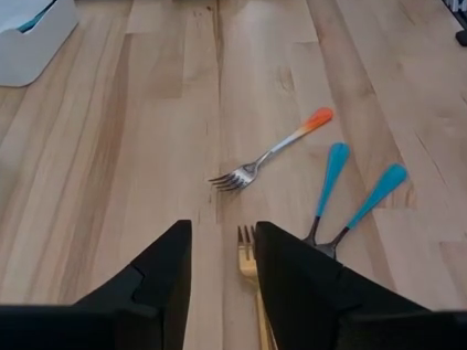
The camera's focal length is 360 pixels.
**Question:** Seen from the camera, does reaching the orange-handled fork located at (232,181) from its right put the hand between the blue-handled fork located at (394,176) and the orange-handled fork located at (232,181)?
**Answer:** Yes.

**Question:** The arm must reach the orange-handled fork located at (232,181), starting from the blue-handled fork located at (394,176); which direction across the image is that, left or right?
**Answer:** Left.

